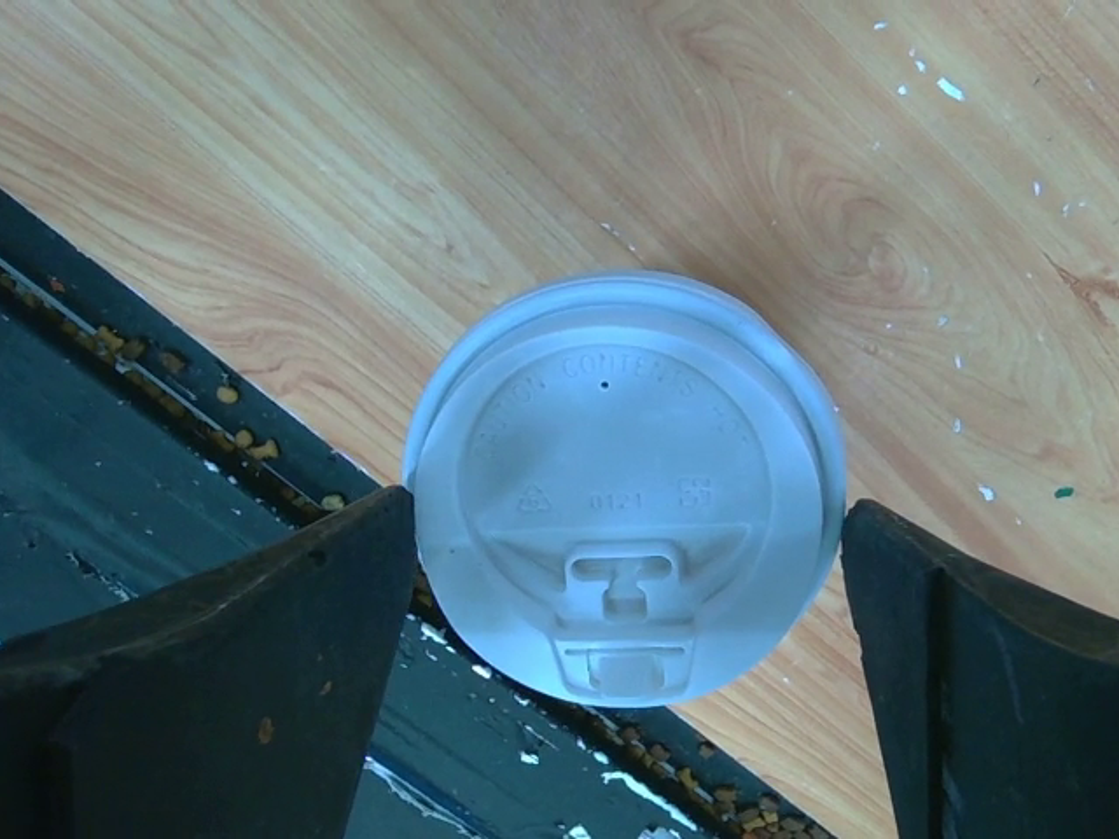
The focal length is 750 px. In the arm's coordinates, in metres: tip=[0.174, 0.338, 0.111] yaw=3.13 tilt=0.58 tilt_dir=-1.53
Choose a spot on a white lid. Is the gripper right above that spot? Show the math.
White lid: pixel (625, 462)
Where the gripper would land: (626, 505)
Error right in the picture: about 0.001 m
Error up in the picture: about 0.012 m
Picture right, in the arm's axes = (cos(yaw), sin(yaw)) = (cos(3.13), sin(3.13)) = (-1.000, 0.012)
Picture up, in the arm's axes = (-sin(yaw), cos(yaw)) = (-0.012, -1.000)
Move = error right * picture right + error up * picture up = 0.001 * (-1.000, 0.012) + 0.012 * (-0.012, -1.000) = (-0.001, -0.012) m
Target = tip + move = (0.174, 0.338) + (-0.001, -0.012) = (0.173, 0.326) m
Distance to move = sqrt((-0.001)^2 + (-0.012)^2) = 0.012 m
Lined up (within 0.02 m)? 0.012 < 0.02, so yes
